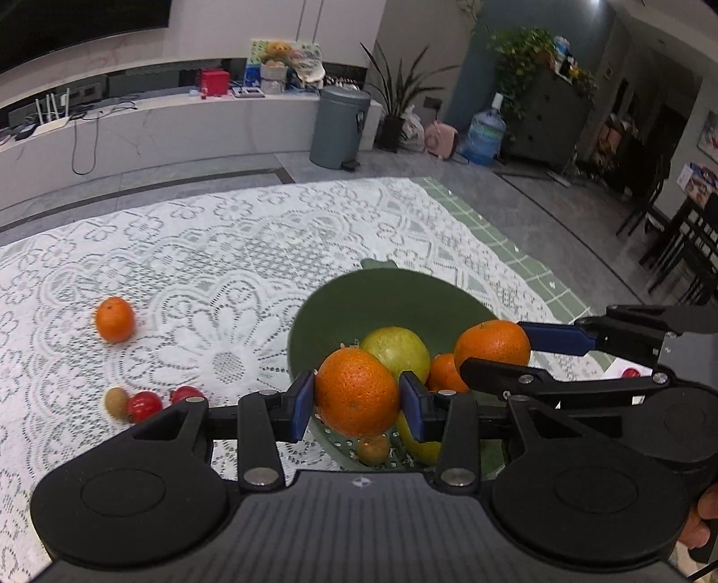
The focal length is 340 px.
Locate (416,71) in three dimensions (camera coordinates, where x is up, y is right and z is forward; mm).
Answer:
(1435, 344, 1730)

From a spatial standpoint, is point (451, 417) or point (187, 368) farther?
point (187, 368)

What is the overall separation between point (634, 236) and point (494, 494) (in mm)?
3528

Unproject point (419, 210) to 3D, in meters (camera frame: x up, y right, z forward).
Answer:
(0.158, 0.103, 0.575)

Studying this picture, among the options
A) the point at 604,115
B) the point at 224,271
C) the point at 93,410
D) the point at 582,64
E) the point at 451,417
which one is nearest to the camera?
the point at 451,417

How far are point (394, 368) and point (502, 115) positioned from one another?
2645mm

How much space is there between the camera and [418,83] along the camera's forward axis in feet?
5.812

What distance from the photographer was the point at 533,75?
1.915m

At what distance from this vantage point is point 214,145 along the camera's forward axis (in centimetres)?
140.1

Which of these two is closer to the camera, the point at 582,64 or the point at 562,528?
the point at 562,528

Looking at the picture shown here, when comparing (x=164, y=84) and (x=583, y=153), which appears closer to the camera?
(x=164, y=84)

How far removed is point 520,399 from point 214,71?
185.5 cm

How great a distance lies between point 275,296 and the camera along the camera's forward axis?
35.9 centimetres

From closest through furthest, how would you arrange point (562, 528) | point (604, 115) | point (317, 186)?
point (562, 528), point (317, 186), point (604, 115)

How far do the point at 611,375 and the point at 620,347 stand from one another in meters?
0.346

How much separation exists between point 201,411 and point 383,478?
0.187ft

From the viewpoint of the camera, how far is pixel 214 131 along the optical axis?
1352 mm

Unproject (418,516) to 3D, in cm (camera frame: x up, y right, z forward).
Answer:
(-3.8, 1.0, 4.9)

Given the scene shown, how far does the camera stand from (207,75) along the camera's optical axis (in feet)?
4.040

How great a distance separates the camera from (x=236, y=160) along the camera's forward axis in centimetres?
147.7

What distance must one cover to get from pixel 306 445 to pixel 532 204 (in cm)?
220.9

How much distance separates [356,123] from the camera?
4.780 ft

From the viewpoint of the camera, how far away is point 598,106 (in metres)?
2.909
